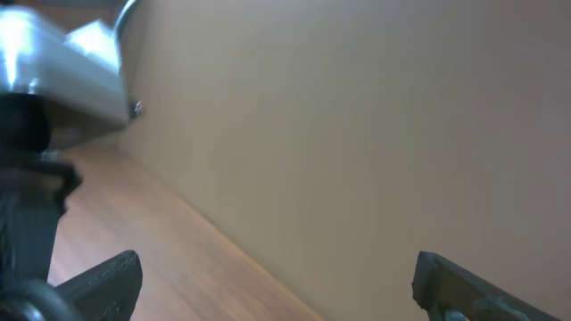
Prompt: Estimate how far the spot at pixel x=286, y=67 lies from the spot at pixel x=235, y=136 in the physical scene. Tell me briefly.
Response: Around 22.9 cm, point to point.

Prompt: How much further away from here is the spot at pixel x=136, y=193 than the spot at pixel x=286, y=67? Tell me briefly.
Response: Close to 14.5 cm.

Prompt: Check whether the spot at pixel x=235, y=136 lies at a greater depth than the spot at pixel x=40, y=100.
Response: yep

Prompt: Do you think the spot at pixel x=502, y=79 or the spot at pixel x=362, y=116 is closer to the camera? Tell me briefly.
Response: The spot at pixel x=502, y=79 is in front.

Prompt: Along the viewing direction, how far away is the spot at pixel x=277, y=275? Tell me briefly.
Response: The camera is 74.1 cm from the spot at pixel x=277, y=275.

Prompt: How much distance lies between the spot at pixel x=502, y=79 and the spot at pixel x=277, y=275, point to point? Tell me briefly.
Response: Estimated: 63.6 cm.

